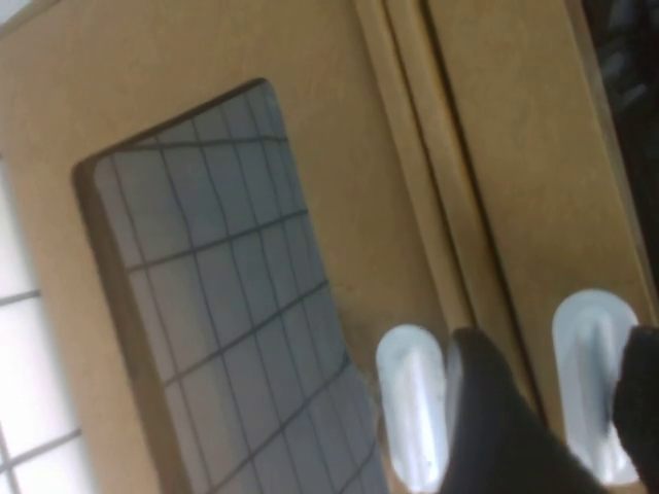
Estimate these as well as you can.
Prompt: Estimate the distance between the camera and the surface at (73, 67). Answer in cm. Round it.
Response: 20

Prompt: Does the white handle at (589, 350) sit beyond the 8 centimeters mark from the camera?
Response: yes

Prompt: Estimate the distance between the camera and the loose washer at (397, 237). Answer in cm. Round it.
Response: not found

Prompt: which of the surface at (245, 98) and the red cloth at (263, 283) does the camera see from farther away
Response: can't see any red cloth

